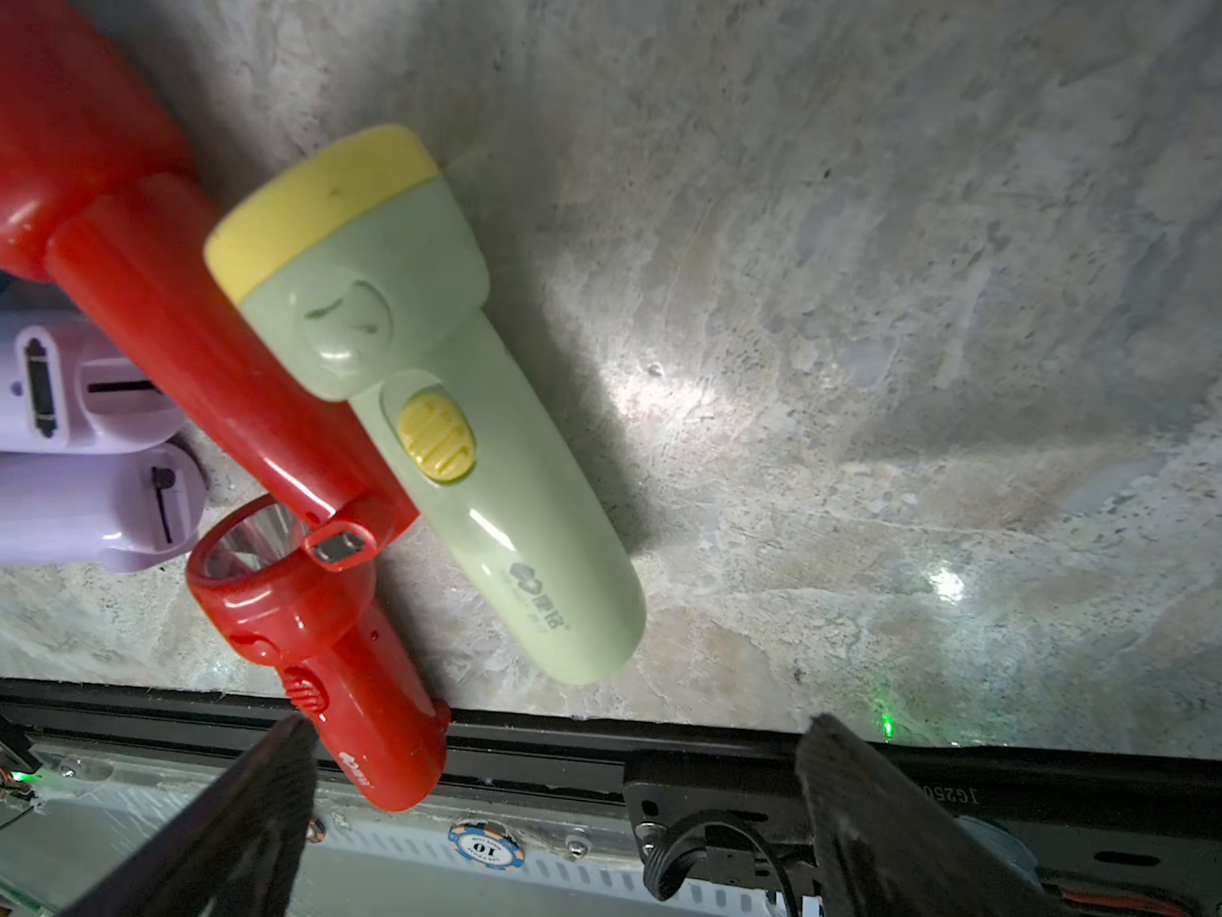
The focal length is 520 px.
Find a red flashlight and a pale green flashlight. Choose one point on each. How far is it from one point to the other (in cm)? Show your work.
Red flashlight: at (183, 317), depth ≈ 10.7 cm
Pale green flashlight: at (437, 411), depth ≈ 9.8 cm
Difference across the image ≈ 5.8 cm
Depth difference = 10.7 - 9.8 = 0.9 cm
Distance = √(difference across the image² + depth difference²) = √(5.8² + 0.9²) = 5.9 cm
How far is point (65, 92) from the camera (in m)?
0.098
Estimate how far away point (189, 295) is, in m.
0.106
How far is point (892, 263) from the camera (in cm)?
10.9
